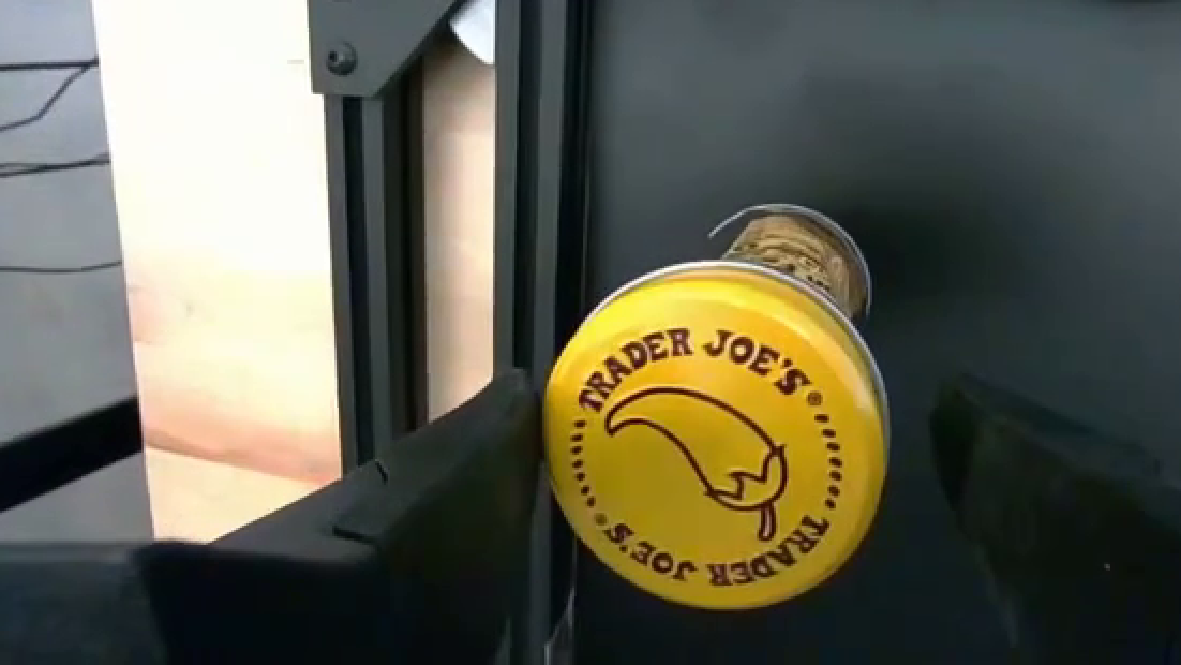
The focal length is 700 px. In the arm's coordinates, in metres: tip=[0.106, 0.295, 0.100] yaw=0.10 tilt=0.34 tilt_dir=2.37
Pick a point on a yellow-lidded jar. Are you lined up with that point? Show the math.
Yellow-lidded jar: pixel (719, 436)
Spot straight below the gripper: (735, 406)
Error right in the picture: about 0.001 m
Error up in the picture: about 0.001 m
Picture right, in the arm's axes = (cos(yaw), sin(yaw)) = (cos(0.10), sin(0.10)) = (0.995, 0.100)
Picture up, in the arm's axes = (-sin(yaw), cos(yaw)) = (-0.100, 0.995)
Move = error right * picture right + error up * picture up = 0.001 * (0.995, 0.100) + 0.001 * (-0.100, 0.995) = (0.001, 0.001) m
Goal = tip + move = (0.106, 0.295) + (0.001, 0.001) = (0.107, 0.296) m
Distance to move = sqrt(0.001^2 + 0.001^2) = 0.001 m
Lined up (within 0.02 m)? 0.001 < 0.02, so yes
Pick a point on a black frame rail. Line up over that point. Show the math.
Black frame rail: pixel (541, 151)
Spot straight below the gripper: (735, 406)
Error right in the picture: about -0.062 m
Error up in the picture: about 0.047 m
Picture right, in the arm's axes = (cos(yaw), sin(yaw)) = (cos(0.10), sin(0.10)) = (0.995, 0.100)
Picture up, in the arm's axes = (-sin(yaw), cos(yaw)) = (-0.100, 0.995)
Move = error right * picture right + error up * picture up = -0.062 * (0.995, 0.100) + 0.047 * (-0.100, 0.995) = (-0.066, 0.041) m
Goal = tip + move = (0.106, 0.295) + (-0.066, 0.041) = (0.040, 0.336) m
Distance to move = sqrt((-0.066)^2 + 0.041^2) = 0.078 m
Already lined up (within 0.02 m)? 0.078 >= 0.02, so no
